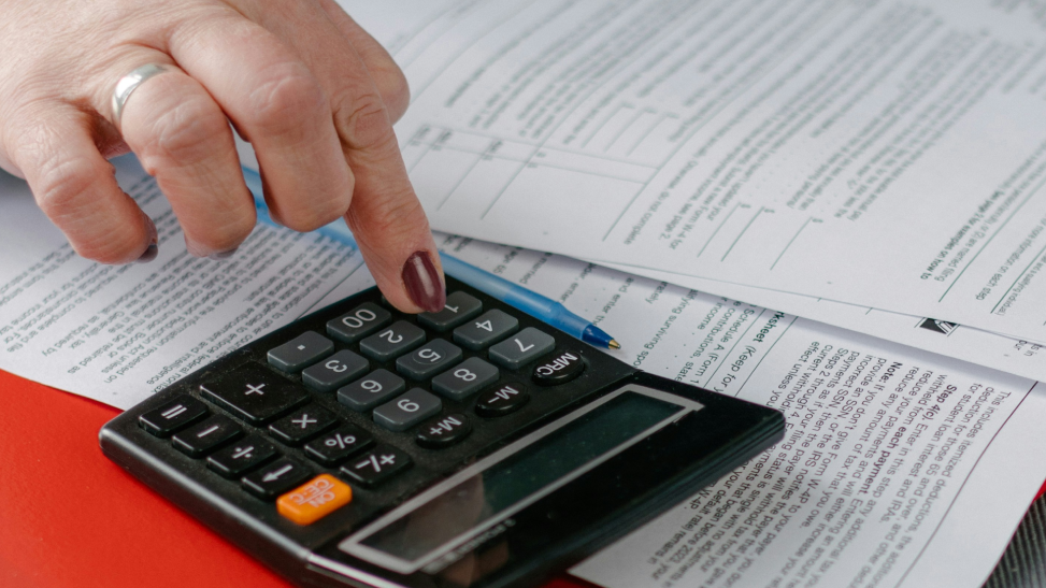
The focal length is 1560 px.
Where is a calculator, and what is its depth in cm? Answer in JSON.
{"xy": [427, 452], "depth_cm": 35.0}
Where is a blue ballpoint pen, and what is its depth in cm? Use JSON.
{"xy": [478, 283], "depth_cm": 42.3}
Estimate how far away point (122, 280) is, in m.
0.431
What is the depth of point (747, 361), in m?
0.395
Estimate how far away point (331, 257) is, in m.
0.443
